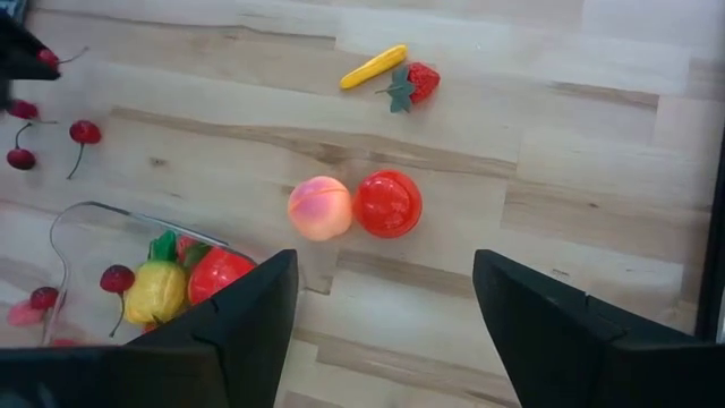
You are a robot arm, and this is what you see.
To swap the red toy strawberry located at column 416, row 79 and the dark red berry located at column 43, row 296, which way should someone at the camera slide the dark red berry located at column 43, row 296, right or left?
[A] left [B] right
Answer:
B
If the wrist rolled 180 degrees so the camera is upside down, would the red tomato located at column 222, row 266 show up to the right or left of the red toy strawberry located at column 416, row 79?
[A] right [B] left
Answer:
A
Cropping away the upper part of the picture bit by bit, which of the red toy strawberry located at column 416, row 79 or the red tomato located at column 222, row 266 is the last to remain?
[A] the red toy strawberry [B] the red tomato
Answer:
B
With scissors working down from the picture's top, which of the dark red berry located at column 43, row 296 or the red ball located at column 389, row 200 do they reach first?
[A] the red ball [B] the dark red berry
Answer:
A
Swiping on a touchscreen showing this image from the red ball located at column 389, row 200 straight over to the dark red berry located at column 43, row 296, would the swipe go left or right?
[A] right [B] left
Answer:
B
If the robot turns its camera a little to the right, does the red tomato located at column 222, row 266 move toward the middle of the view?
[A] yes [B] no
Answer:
B
